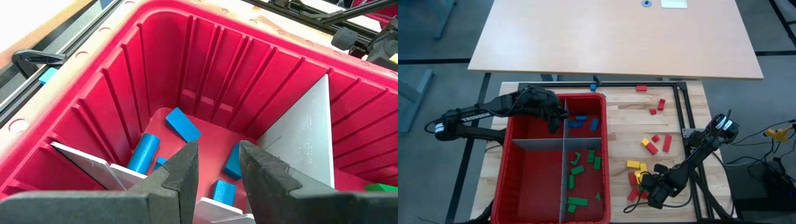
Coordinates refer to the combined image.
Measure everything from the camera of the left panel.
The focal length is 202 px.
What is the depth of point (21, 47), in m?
0.358
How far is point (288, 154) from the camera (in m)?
0.241
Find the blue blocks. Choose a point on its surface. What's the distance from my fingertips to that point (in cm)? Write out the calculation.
Where the fingertips would meet: pixel (219, 149), depth ≈ 11.0 cm
Blue blocks: pixel (182, 124), depth ≈ 35.1 cm
Ahead = object depth - fingertip depth = 35.1 - 11.0 = 24.1 cm
Right of the fingertips ≈ -4.2 cm
Down from the fingertips ≈ 0.0 cm
Distance = √(ahead² + right² + down²) = √(24.1² + (-4.2)² + 0.0²) = 24.5 cm
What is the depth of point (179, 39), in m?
0.244
